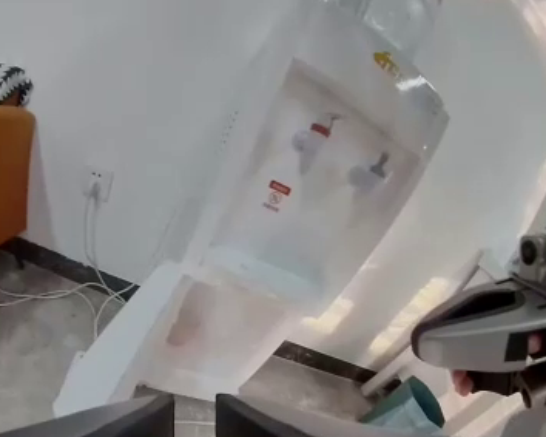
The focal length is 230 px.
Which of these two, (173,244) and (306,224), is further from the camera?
(173,244)

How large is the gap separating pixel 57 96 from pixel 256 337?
2.735ft

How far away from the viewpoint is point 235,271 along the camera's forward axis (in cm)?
35.4

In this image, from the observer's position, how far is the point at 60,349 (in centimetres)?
36.3

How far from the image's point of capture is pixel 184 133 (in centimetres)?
55.5

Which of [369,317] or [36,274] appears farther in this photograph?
[369,317]

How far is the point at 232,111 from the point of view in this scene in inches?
22.22

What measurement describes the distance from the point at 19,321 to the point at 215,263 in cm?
62.1

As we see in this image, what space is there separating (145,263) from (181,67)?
550mm

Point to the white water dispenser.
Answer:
(344, 155)

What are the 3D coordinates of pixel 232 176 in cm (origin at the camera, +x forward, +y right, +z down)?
(31.9, -5.3, -5.7)

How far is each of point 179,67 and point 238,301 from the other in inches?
23.21

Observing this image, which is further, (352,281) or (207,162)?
(352,281)

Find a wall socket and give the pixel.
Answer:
(97, 179)

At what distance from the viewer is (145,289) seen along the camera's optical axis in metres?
0.27

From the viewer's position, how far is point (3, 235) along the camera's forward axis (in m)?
0.39

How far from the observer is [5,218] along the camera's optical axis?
391 mm

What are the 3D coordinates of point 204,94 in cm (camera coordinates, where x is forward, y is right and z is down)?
(54.0, -14.5, -30.4)

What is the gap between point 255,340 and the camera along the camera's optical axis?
1.705 ft
